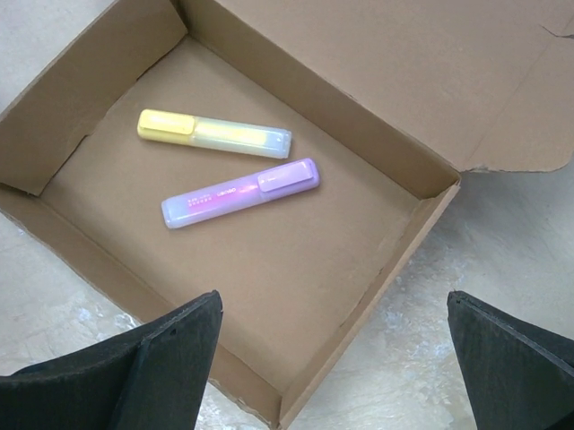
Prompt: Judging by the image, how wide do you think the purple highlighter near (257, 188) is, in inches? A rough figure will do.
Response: 1 inch

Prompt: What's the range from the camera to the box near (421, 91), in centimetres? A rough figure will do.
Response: 27 centimetres

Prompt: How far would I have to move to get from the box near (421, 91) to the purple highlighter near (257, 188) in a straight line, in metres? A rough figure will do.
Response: 0.14 metres

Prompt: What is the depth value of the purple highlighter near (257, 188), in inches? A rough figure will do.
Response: 11 inches

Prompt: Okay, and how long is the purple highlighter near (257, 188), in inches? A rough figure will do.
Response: 5 inches

